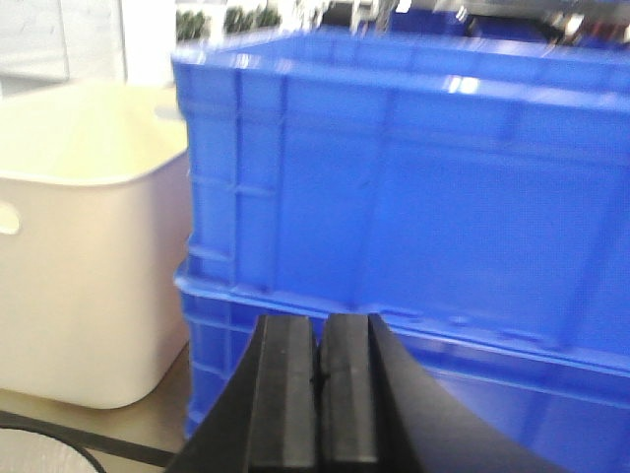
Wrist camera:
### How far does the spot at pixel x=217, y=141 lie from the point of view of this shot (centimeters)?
Looks like 32.1 centimeters.

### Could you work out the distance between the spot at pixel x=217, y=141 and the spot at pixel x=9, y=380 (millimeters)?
Around 343 millimeters, point to point.

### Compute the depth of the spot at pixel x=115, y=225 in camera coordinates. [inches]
It's 15.1 inches away.

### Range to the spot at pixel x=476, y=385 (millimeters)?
Looks like 346 millimeters.

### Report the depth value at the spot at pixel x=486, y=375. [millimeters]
I'd estimate 343 millimeters.

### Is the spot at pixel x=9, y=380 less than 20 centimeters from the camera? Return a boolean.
false

